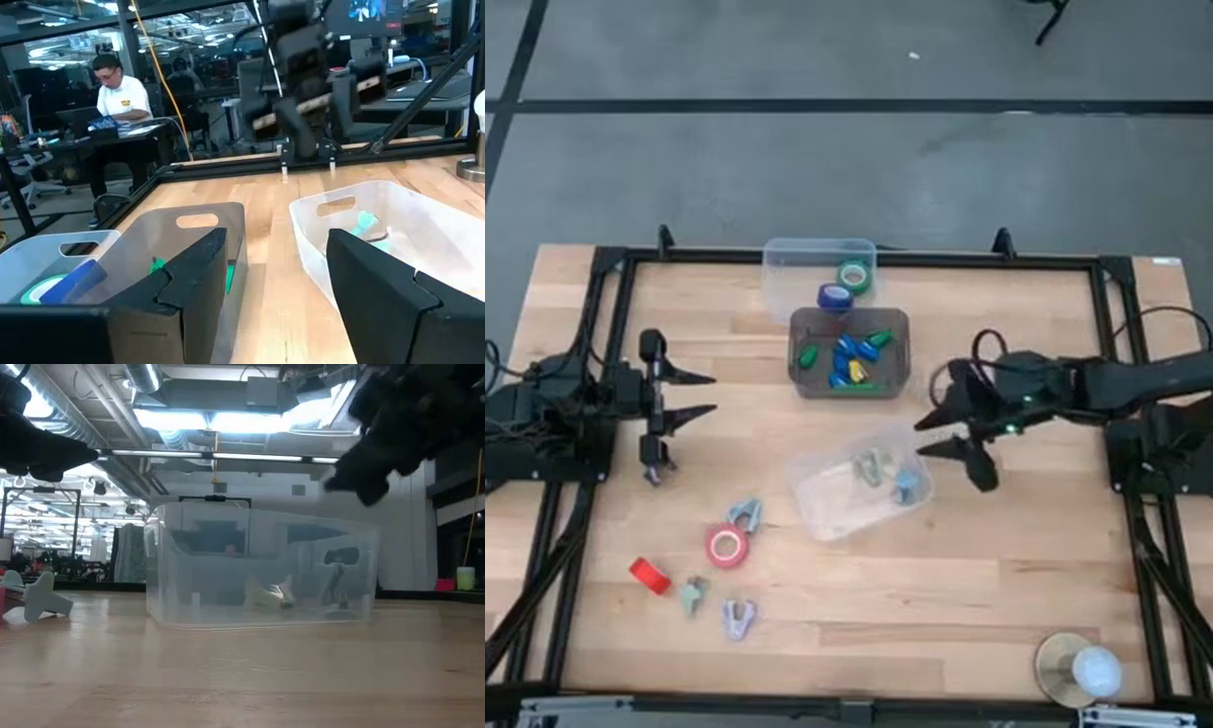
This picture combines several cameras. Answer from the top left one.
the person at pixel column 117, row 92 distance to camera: 2.3 m
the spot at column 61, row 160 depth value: 3.5 m
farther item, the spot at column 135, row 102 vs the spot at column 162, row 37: the spot at column 162, row 37
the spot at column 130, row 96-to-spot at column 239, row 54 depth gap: 1.1 m
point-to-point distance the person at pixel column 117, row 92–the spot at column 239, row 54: 1.6 m
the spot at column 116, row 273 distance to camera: 0.4 m
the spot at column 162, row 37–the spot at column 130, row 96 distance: 1.4 m
